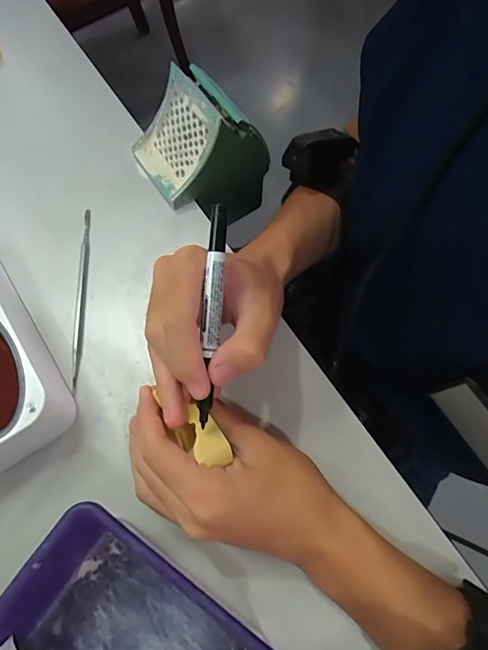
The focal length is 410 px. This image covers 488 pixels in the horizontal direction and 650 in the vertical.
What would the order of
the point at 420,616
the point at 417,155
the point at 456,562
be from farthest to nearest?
the point at 417,155, the point at 456,562, the point at 420,616

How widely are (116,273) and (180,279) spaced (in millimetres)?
154

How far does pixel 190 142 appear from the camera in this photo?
14.28 inches

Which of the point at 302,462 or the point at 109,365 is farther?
the point at 109,365

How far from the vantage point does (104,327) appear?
349 mm

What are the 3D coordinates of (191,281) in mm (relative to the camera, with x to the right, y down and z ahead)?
(-30, -25, 237)

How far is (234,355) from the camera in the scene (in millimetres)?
235

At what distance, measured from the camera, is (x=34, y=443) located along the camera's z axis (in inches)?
12.34

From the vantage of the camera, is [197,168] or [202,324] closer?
[202,324]

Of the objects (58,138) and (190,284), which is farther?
(58,138)

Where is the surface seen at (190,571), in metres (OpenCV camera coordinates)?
(-0.036, 0.168, 0.282)

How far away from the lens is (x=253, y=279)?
26.8 centimetres

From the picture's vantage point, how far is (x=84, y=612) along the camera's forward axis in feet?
0.904

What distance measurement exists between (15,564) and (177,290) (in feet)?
0.739

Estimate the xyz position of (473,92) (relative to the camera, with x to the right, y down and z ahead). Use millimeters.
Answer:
(152, -154, 274)

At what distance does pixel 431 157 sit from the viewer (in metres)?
0.308

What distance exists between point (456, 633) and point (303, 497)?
10.4 cm

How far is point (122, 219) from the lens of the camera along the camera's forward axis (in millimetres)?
392

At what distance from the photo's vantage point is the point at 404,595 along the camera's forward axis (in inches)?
8.93

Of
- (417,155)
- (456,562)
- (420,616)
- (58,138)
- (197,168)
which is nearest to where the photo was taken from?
(420,616)

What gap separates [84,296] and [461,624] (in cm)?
34.4

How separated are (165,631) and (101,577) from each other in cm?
5.5

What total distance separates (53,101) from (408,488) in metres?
0.657
